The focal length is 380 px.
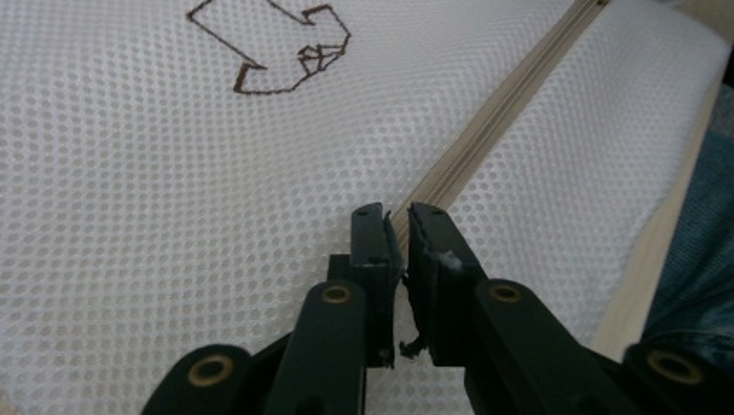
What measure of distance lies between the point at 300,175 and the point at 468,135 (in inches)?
2.56

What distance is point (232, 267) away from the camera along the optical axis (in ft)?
0.409

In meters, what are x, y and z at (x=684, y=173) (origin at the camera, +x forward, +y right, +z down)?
(0.165, 0.141, -0.015)

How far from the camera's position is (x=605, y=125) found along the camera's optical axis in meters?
0.163

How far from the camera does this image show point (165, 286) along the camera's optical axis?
122 millimetres

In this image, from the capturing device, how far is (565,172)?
0.492 feet

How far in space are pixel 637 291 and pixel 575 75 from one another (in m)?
0.094

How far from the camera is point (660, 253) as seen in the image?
0.153m

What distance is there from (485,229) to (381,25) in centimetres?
11.4

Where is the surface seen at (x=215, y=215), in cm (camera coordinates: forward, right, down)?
(13.3, -5.4, 0.3)

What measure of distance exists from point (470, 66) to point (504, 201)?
6.8cm

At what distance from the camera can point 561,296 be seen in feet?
0.408

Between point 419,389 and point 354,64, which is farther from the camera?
point 354,64

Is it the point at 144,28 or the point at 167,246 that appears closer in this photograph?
the point at 167,246

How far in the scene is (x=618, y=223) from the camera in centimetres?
14.9

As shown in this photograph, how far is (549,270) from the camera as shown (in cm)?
12.7

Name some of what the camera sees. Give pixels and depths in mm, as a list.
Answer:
- zipper (502, 113): 152 mm
